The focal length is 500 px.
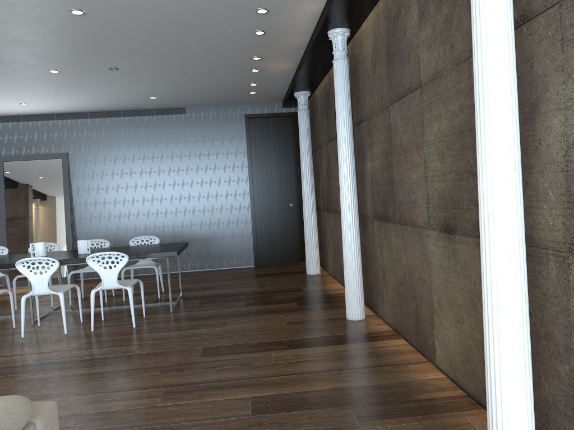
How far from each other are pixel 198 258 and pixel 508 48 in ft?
25.3

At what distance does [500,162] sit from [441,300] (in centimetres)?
159

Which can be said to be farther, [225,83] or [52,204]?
[52,204]

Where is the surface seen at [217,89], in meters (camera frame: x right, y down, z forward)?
(-1.07, -1.95, 7.70)

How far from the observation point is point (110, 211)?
29.4 feet

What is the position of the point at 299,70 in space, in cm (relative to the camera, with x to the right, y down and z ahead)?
(16, -191, 656)

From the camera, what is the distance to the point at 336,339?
173 inches

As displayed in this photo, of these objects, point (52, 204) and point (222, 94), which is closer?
point (222, 94)

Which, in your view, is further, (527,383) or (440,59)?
(440,59)

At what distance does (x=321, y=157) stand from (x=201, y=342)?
4.10 meters

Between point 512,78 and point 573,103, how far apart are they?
247mm

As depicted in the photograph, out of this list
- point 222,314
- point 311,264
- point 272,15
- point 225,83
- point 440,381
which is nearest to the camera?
point 440,381

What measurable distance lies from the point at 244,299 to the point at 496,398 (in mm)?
4496

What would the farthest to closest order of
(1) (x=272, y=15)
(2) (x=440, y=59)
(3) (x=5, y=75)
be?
(3) (x=5, y=75), (1) (x=272, y=15), (2) (x=440, y=59)

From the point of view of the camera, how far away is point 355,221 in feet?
16.3

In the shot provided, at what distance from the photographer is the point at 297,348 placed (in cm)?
421

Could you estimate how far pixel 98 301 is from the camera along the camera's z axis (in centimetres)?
683

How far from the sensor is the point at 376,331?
4.56 metres

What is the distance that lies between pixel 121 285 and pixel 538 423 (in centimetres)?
429

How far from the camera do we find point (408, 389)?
127 inches

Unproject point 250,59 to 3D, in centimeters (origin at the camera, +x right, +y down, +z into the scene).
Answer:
(-45, -192, 614)

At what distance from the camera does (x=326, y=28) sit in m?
4.83

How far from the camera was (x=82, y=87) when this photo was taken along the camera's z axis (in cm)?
699
